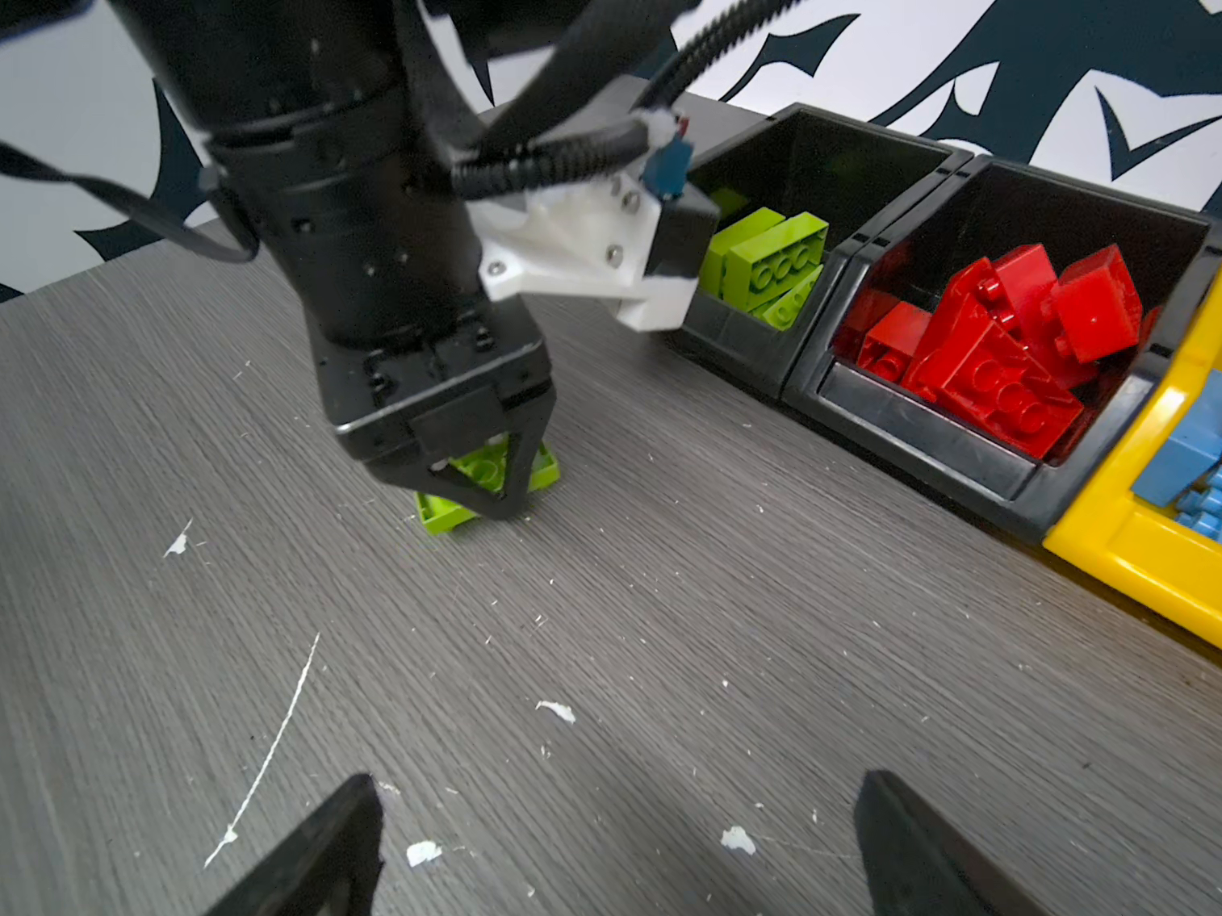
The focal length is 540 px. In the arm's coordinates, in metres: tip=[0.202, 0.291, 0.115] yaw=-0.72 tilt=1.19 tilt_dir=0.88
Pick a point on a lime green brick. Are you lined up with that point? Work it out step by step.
Lime green brick: at (440, 522)
Spot straight below the gripper: (643, 890)
Gap right in the image: about -0.088 m
Gap up in the image: about 0.129 m
Image right, in the arm's axes = (cos(yaw), sin(yaw)) = (cos(-0.72), sin(-0.72)) = (0.752, -0.659)
Image up, in the arm's axes = (-sin(yaw), cos(yaw)) = (0.659, 0.752)
Move = gap right * image right + gap up * image up = -0.088 * (0.752, -0.659) + 0.129 * (0.659, 0.752) = (0.019, 0.155) m
New position = tip + move = (0.202, 0.291) + (0.019, 0.155) = (0.221, 0.446) m
Distance to move = sqrt(0.019^2 + 0.155^2) = 0.156 m
Lined up (within 0.02 m)? 0.156 >= 0.02, so no
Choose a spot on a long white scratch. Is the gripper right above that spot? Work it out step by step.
Long white scratch: at (230, 835)
Spot straight below the gripper: (643, 890)
Gap right in the image: about -0.143 m
Gap up in the image: about 0.016 m
Image right, in the arm's axes = (cos(yaw), sin(yaw)) = (cos(-0.72), sin(-0.72)) = (0.752, -0.659)
Image up, in the arm's axes = (-sin(yaw), cos(yaw)) = (0.659, 0.752)
Move = gap right * image right + gap up * image up = -0.143 * (0.752, -0.659) + 0.016 * (0.659, 0.752) = (-0.097, 0.106) m
New position = tip + move = (0.202, 0.291) + (-0.097, 0.106) = (0.105, 0.397) m
Distance to move = sqrt((-0.097)^2 + 0.106^2) = 0.144 m
Lined up (within 0.02 m)? 0.144 >= 0.02, so no
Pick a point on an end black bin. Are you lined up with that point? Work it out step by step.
End black bin: at (1005, 207)
Spot straight below the gripper: (643, 890)
Gap right in the image: about 0.217 m
Gap up in the image: about 0.287 m
Image right, in the arm's axes = (cos(yaw), sin(yaw)) = (cos(-0.72), sin(-0.72)) = (0.752, -0.659)
Image up, in the arm's axes = (-sin(yaw), cos(yaw)) = (0.659, 0.752)
Move = gap right * image right + gap up * image up = 0.217 * (0.752, -0.659) + 0.287 * (0.659, 0.752) = (0.352, 0.073) m
New position = tip + move = (0.202, 0.291) + (0.352, 0.073) = (0.554, 0.364) m
Distance to move = sqrt(0.352^2 + 0.073^2) = 0.359 m
Lined up (within 0.02 m)? 0.359 >= 0.02, so no
